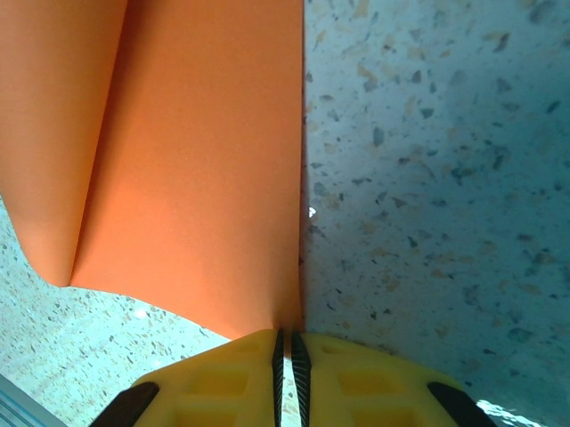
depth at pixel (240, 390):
6.8 cm
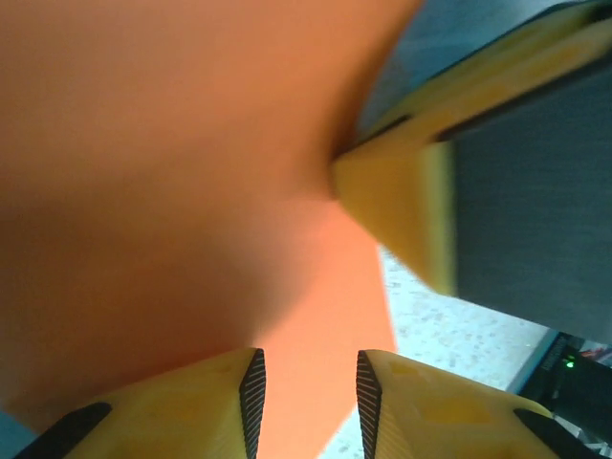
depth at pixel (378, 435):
7.4 cm
